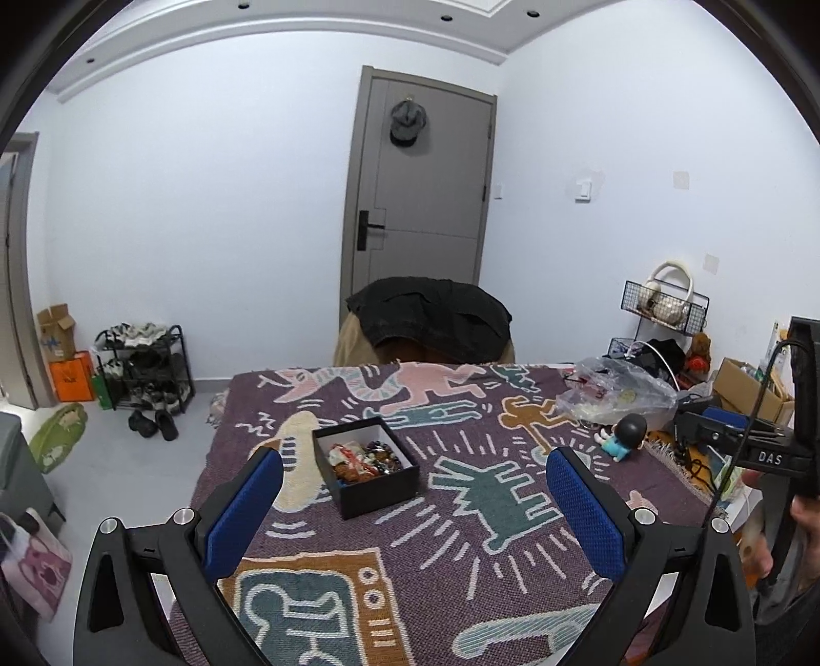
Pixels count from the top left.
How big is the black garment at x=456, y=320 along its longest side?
49.0 centimeters
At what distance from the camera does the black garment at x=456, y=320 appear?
89.9 centimeters
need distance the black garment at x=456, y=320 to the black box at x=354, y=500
65.9 centimeters
